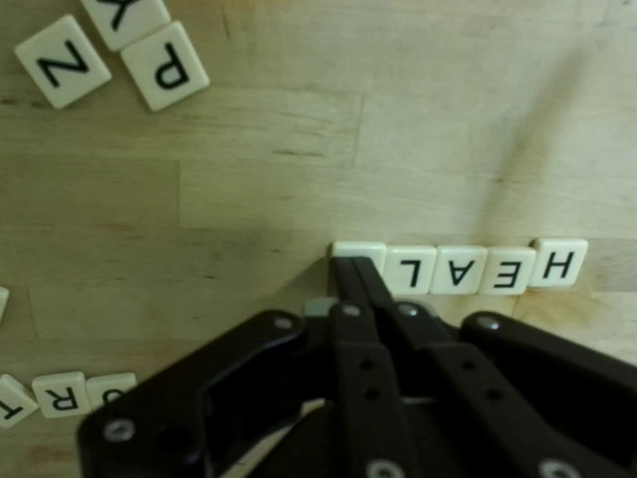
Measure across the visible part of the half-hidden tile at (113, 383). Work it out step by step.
True size ≈ 2.0 cm
Edge pixels: (87, 396), (134, 374)
Apparent size = sqrt((134 - 87)^2 + (396 - 374)^2) = 52 px
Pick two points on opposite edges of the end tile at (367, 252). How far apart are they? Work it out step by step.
True size ≈ 1.9 cm
Edge pixels: (335, 242), (385, 259)
Apparent size = sqrt((385 - 335)^2 + (259 - 242)^2) = 53 px
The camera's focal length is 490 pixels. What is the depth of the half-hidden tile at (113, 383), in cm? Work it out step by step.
Distance = focal length * true size / apparent size = 490 * 2.0 / 52 = 18.8 cm
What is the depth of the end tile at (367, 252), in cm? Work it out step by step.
Distance = focal length * true size / apparent size = 490 * 1.9 / 53 = 17.6 cm
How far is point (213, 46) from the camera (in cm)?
13.8
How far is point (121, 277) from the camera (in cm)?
16.9
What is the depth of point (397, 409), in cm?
8.4
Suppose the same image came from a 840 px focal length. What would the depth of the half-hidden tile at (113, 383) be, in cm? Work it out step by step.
Distance = focal length * true size / apparent size = 840 * 2.0 / 52 = 32.3 cm
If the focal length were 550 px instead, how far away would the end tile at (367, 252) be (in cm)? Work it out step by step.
Distance = focal length * true size / apparent size = 550 * 1.9 / 53 = 19.7 cm
